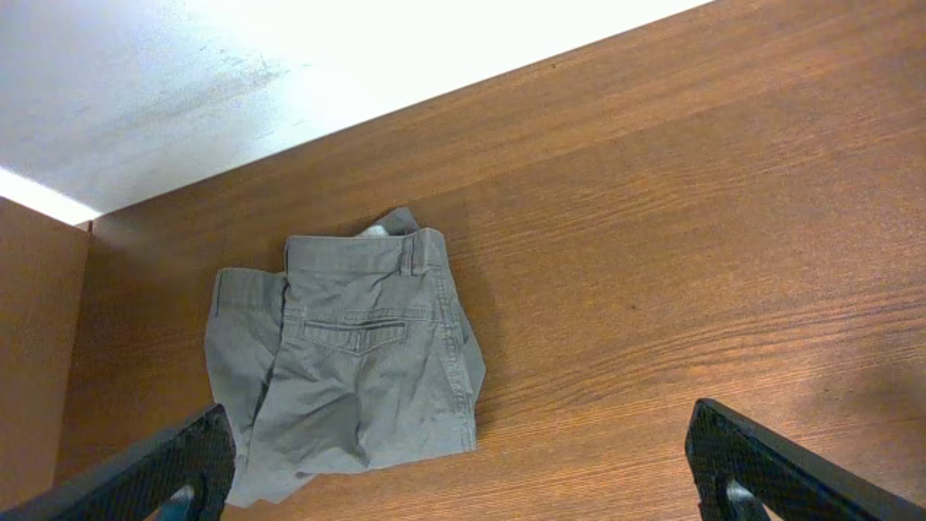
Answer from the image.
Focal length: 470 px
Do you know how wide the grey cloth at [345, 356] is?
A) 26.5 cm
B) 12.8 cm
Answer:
A) 26.5 cm
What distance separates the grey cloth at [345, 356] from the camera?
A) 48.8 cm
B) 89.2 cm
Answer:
A) 48.8 cm
